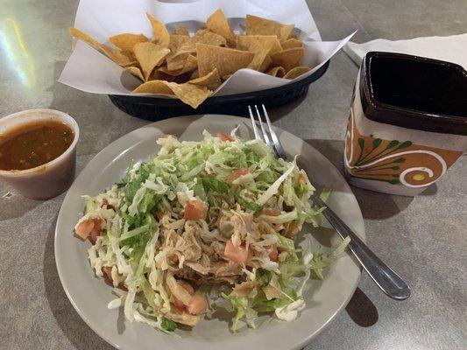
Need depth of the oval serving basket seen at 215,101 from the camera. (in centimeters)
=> 47.7
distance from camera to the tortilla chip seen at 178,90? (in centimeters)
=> 45.8
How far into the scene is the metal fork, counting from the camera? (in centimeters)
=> 39.1
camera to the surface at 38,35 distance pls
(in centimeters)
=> 65.7
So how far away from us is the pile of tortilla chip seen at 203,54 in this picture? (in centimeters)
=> 48.0
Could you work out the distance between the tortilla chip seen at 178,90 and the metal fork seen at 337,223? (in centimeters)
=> 17.8
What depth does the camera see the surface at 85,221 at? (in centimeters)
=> 38.2
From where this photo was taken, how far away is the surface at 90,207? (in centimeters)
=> 39.2
